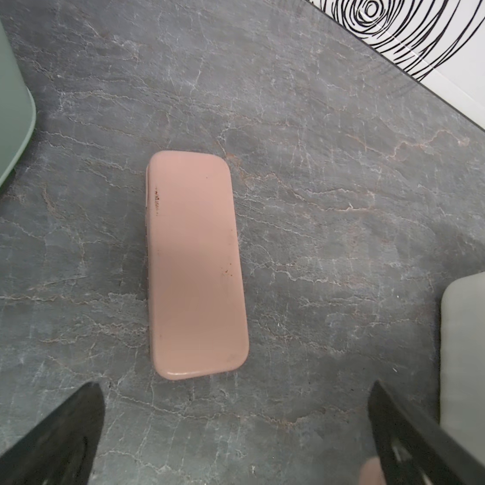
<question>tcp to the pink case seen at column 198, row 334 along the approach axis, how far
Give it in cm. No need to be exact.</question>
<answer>about 9 cm</answer>
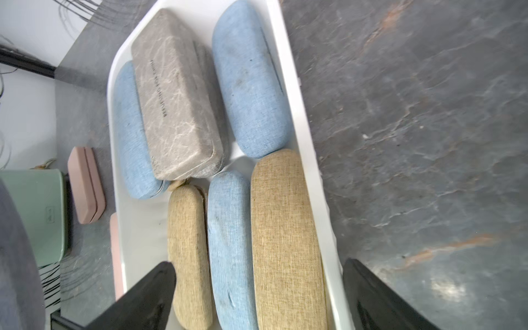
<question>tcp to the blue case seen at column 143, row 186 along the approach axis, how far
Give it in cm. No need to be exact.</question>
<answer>about 11 cm</answer>
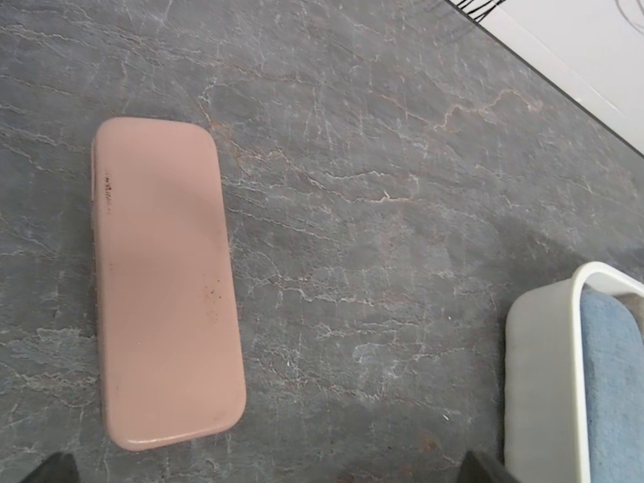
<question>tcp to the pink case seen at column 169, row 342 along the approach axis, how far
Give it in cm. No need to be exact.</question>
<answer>about 10 cm</answer>
